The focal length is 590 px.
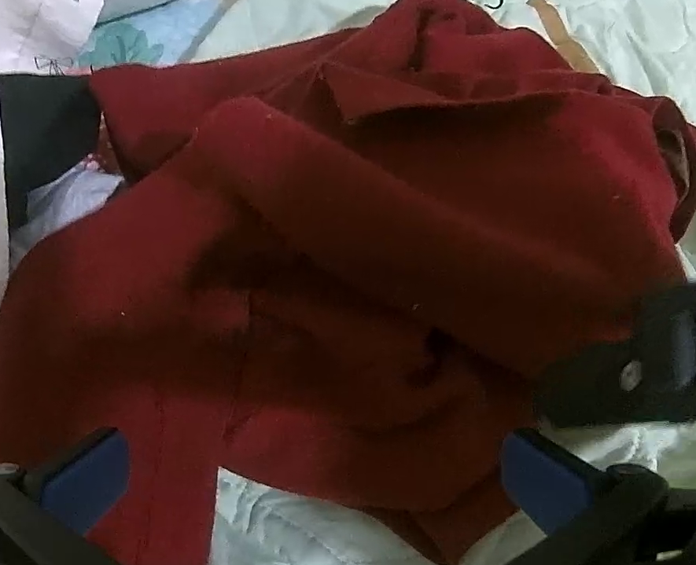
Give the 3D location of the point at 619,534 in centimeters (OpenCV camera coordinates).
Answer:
(4.1, 3.6, 7.4)

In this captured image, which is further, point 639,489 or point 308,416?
point 308,416

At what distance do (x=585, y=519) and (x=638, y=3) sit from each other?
417mm

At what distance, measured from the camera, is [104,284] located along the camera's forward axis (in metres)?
0.19

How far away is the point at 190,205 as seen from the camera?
0.656 ft

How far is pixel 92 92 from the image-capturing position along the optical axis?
0.23 m

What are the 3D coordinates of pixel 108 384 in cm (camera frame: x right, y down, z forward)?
(-8.1, 3.4, 18.5)

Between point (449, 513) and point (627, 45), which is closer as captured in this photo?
point (449, 513)

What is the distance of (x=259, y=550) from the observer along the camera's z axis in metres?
0.19

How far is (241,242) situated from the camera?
0.653 feet

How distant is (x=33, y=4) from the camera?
9.65 inches

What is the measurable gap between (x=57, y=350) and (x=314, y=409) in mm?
90

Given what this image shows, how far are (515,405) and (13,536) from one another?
156mm

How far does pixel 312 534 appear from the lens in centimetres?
19.3

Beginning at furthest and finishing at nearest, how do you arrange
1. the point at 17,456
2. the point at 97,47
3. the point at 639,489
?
1. the point at 97,47
2. the point at 17,456
3. the point at 639,489

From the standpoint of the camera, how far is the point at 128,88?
0.771 ft

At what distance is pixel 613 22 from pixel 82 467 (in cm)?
40.5

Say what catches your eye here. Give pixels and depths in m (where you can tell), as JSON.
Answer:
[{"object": "pale green quilt", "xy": [619, 8], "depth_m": 0.357}, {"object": "crumpled dark red garment", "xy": [351, 276]}]
